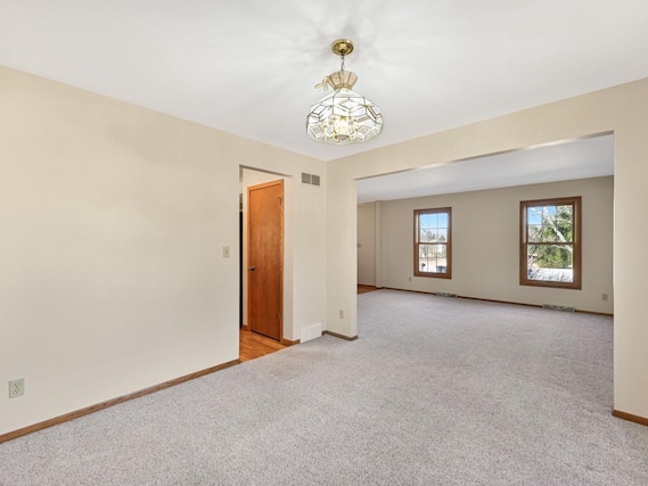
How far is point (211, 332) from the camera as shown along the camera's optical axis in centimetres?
309

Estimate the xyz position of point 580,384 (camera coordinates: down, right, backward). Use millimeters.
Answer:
(1296, 2350, -2824)

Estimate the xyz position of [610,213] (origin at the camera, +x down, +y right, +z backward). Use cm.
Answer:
(-52, 505, -543)

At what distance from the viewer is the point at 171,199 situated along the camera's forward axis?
2.79 metres

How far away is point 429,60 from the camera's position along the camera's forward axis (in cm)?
197

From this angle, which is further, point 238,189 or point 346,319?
point 346,319

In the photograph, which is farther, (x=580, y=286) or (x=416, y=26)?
(x=580, y=286)

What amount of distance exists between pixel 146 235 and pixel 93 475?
1683 millimetres

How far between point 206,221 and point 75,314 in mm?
1282

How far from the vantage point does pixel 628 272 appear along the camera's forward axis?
7.46 ft

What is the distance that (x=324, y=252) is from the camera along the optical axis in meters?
4.31

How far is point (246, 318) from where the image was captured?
464cm

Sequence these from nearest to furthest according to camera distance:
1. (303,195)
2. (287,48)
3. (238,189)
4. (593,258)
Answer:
(287,48), (238,189), (303,195), (593,258)

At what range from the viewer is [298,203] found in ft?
13.0

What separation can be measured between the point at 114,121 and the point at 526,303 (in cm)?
734

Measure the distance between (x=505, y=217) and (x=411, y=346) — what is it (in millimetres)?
4248

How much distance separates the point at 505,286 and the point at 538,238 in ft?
3.83

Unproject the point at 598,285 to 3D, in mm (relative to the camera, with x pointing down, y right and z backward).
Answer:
(755, 4918, -5522)

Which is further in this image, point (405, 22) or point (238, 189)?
point (238, 189)

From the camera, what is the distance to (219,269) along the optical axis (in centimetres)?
315

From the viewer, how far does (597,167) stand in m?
4.85

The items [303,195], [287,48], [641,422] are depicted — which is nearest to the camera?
[287,48]

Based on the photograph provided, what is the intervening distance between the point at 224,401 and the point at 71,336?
1.26m
